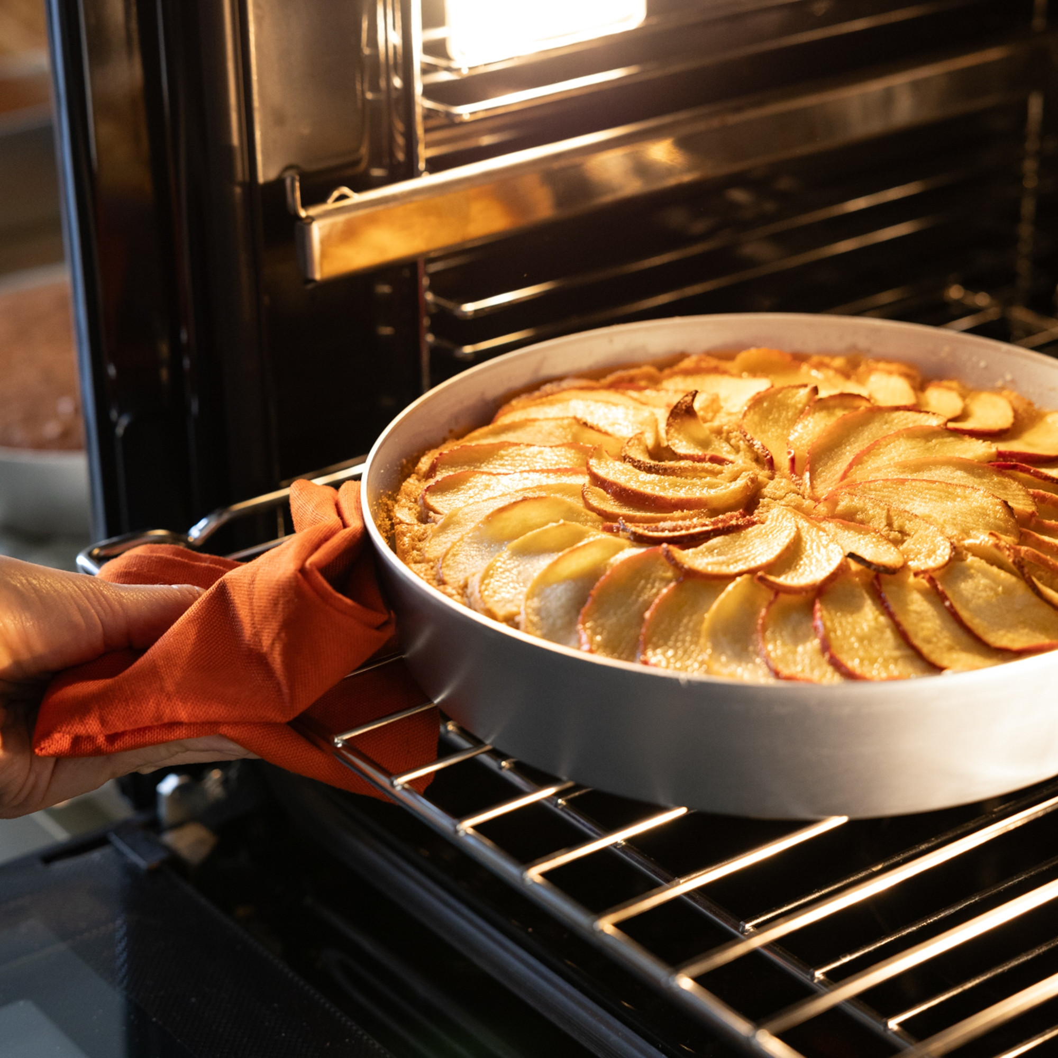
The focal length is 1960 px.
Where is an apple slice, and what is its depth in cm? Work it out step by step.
Location: (941, 504)
Opposite edges: (842, 485), (1015, 523)
Span in the image = sqrt((1015 - 842)**2 + (523 - 485)**2) = 177 px
True span ~ 6.5 cm
Distance from the camera = focal length * true span / span in the image = 1960 * 6.5 / 177 = 72.0 cm
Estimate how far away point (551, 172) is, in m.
0.828
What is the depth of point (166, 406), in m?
0.839
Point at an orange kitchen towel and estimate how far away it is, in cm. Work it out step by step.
Location: (255, 656)
Opposite edges: (42, 703), (391, 624)
Span in the image = sqrt((391 - 42)**2 + (703 - 624)**2) = 358 px
True span ~ 12.6 cm
Distance from the camera = focal length * true span / span in the image = 1960 * 12.6 / 358 = 69.0 cm
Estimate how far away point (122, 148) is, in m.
0.783
